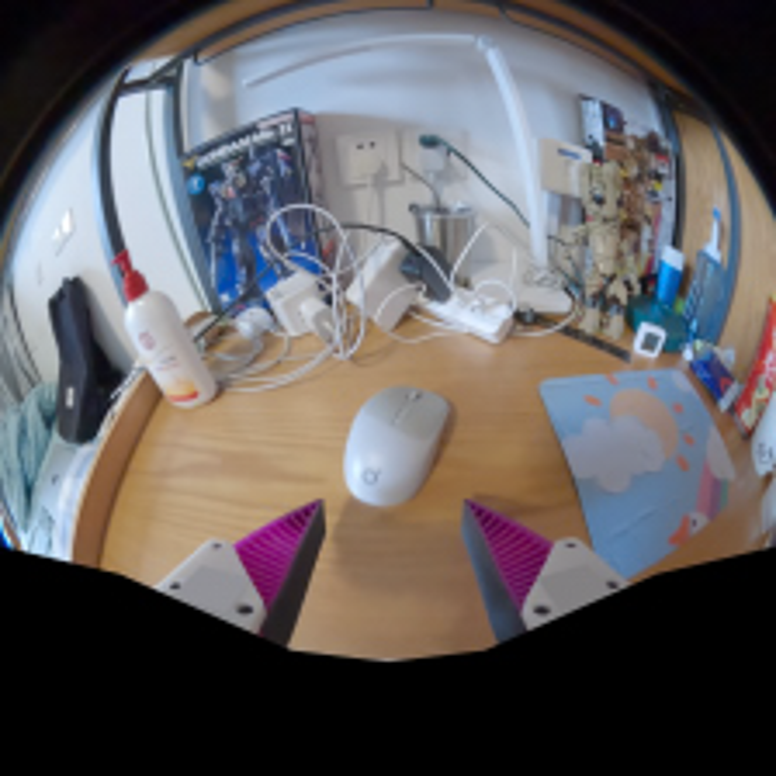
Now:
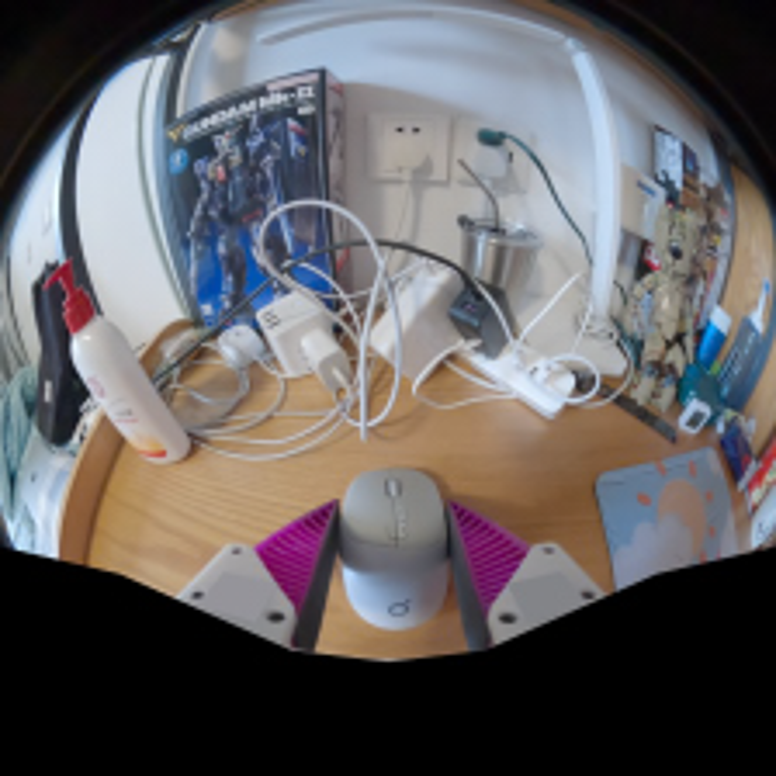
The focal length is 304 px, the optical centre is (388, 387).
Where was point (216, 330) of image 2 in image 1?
[233, 313]
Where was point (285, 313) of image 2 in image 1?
[287, 289]
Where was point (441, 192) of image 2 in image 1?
[398, 189]
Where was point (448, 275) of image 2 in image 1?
[398, 244]
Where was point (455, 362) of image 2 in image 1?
[417, 312]
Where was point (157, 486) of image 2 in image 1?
[189, 423]
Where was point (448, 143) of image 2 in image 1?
[398, 151]
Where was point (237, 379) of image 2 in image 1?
[253, 344]
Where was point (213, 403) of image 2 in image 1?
[234, 360]
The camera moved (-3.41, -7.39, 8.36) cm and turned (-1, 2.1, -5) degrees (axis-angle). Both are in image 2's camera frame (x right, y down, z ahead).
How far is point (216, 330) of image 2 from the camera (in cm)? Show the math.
Same point in image 1: (233, 313)
Lens distortion: too large to triangulate
Depth by eye ≈ 32.6 cm
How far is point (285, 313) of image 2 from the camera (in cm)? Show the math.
Same point in image 1: (287, 289)
Lens distortion: too large to triangulate
Depth by eye ≈ 27.4 cm
